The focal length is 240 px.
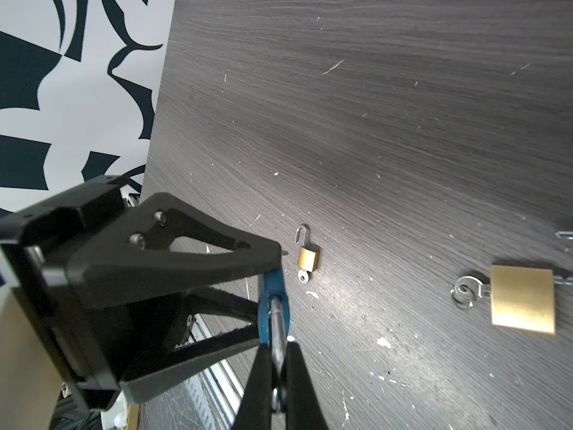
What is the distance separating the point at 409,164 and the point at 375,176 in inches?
1.07

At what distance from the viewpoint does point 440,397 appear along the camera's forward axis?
0.179 meters

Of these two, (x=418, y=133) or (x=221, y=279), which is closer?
(x=221, y=279)

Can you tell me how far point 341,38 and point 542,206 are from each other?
203 mm

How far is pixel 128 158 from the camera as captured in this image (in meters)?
0.600

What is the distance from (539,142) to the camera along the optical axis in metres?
0.150

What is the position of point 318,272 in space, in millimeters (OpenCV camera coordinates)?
(32, 56, 249)

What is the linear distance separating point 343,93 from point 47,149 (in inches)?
24.05

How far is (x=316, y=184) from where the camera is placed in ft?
0.828

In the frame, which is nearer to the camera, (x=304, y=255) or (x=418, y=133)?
(x=418, y=133)

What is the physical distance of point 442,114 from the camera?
181 mm

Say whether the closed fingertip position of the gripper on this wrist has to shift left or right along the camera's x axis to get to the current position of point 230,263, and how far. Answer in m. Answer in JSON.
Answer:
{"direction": "left", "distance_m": 0.021}

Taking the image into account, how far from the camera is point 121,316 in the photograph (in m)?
0.112

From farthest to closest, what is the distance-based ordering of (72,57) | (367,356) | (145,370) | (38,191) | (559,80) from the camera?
(38,191) > (72,57) > (367,356) > (559,80) > (145,370)

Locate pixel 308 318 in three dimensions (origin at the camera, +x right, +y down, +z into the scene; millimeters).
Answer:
(23, 103, 256)

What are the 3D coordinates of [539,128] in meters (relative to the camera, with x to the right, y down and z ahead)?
(0.151, -0.048, 0.150)

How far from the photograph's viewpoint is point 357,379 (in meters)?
0.219

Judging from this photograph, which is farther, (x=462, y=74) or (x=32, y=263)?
(x=462, y=74)

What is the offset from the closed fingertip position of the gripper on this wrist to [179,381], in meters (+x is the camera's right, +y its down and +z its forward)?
(-0.049, 0.026, 0.023)

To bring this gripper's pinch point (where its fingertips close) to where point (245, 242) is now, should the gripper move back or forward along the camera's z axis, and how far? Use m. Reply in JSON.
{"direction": "forward", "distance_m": 0.029}

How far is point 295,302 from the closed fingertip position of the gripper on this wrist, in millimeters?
178

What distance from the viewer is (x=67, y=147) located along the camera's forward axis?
1.672 ft

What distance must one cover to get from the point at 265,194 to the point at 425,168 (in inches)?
6.88

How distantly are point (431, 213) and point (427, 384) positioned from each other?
12.1cm

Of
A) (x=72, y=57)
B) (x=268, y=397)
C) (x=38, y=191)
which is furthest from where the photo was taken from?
(x=38, y=191)

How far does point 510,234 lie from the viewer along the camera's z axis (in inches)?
6.16

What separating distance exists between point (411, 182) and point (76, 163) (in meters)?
0.674
